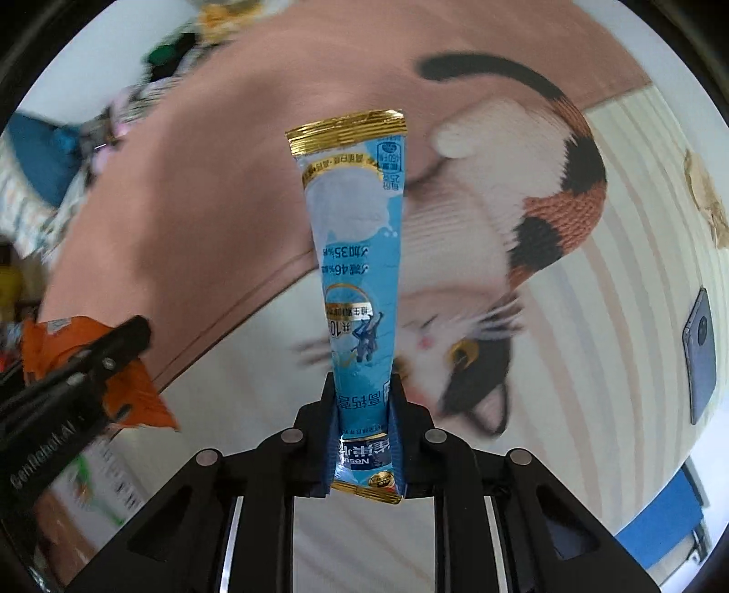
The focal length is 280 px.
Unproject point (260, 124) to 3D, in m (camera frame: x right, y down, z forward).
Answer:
(-0.064, -0.117, 0.141)

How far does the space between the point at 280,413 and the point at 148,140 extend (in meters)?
0.24

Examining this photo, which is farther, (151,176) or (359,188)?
(151,176)

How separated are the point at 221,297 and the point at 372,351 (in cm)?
10.8

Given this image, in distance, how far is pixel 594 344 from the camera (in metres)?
0.16

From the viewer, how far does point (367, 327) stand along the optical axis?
8.7cm

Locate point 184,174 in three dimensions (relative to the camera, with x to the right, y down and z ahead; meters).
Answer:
(-0.122, -0.093, 0.149)

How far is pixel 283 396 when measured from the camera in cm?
15.3

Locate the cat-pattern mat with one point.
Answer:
[524, 256]

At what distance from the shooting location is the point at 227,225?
0.485 ft

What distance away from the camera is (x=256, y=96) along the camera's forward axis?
0.458ft

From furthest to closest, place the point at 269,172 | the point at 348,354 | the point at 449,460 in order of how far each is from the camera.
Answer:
the point at 269,172 → the point at 348,354 → the point at 449,460

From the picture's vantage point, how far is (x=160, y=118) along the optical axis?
0.486 feet

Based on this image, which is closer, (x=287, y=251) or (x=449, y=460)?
(x=449, y=460)

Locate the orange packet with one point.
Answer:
(65,353)

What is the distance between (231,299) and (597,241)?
0.26 meters

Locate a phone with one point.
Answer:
(702, 356)

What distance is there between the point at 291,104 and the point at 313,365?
0.533 feet

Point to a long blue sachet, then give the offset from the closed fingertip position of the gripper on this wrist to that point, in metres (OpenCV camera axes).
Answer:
(353, 256), offset (-0.004, -0.052, -0.051)

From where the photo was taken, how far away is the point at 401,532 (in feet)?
0.51

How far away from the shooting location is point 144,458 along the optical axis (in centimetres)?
17.6
